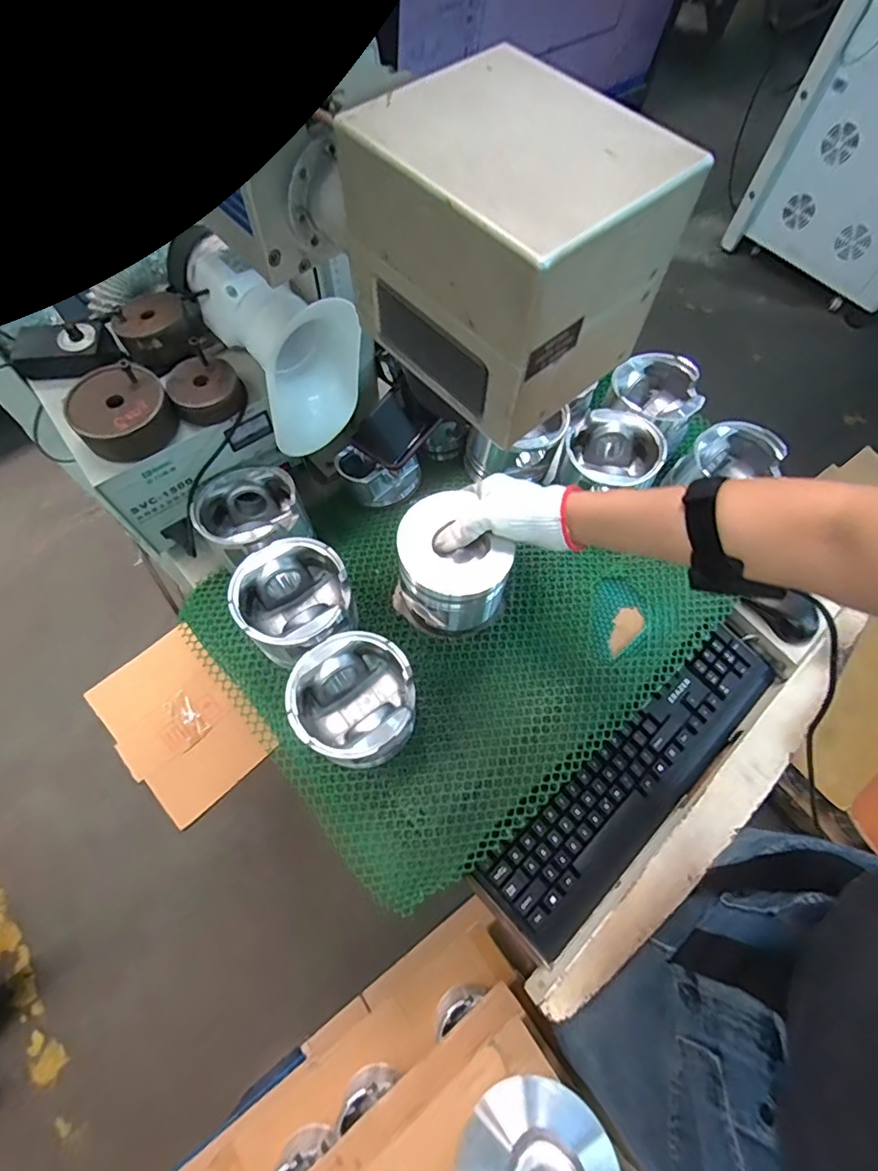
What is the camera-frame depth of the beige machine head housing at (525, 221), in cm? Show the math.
Edge pixels: (335, 120), (656, 295)
Real size across the line of sight ≈ 16.1 cm
Size in the image = √((656 − 335)² + (295 − 120)²) = 366 px
Focal length ≈ 530 px
Distance = focal length × real size / size in the image = 530 × 16.1 / 366 = 23.3 cm
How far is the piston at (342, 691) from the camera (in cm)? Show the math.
Edge pixels: (351, 631), (351, 770)
Real size across the line of sight ≈ 13.3 cm
Size in the image = 770 − 631 = 139 px
Distance = focal length × real size / size in the image = 530 × 13.3 / 139 = 50.7 cm
